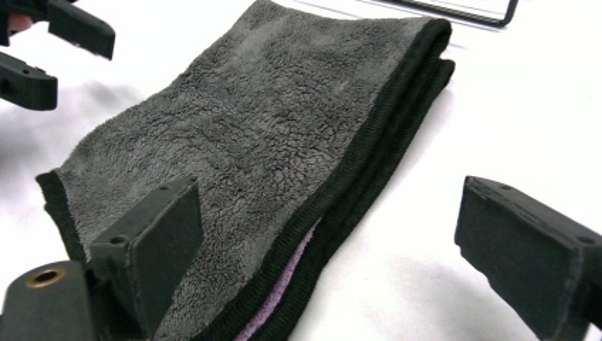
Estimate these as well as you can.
nearest pick (point (x=141, y=269), point (x=278, y=85)) - Point (x=141, y=269).
nearest pick (point (x=418, y=118), point (x=124, y=134)) - Point (x=418, y=118).
nearest pick (point (x=474, y=121), point (x=74, y=34)) - Point (x=474, y=121).
depth to point (x=386, y=29) - 7 inches.
direct distance point (x=141, y=269)–point (x=474, y=121) - 6 inches.
3D distance between point (x=124, y=134) and point (x=418, y=118) - 6 inches.
